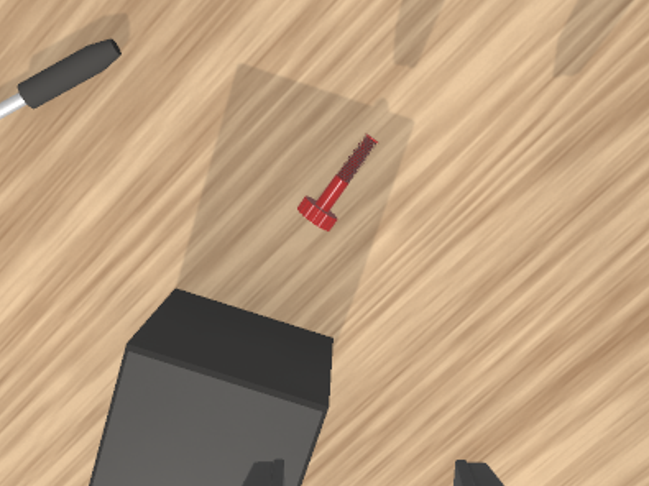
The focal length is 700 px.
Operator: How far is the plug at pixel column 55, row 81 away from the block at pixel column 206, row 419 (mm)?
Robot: Approx. 106 mm
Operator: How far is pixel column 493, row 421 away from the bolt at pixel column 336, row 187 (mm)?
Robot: Approx. 94 mm
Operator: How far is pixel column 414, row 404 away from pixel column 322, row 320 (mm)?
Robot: Approx. 41 mm
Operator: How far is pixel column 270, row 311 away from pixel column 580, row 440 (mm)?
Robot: Approx. 110 mm
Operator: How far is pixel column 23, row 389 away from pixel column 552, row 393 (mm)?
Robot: Approx. 175 mm
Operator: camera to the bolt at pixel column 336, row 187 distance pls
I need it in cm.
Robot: Approx. 20.5 cm
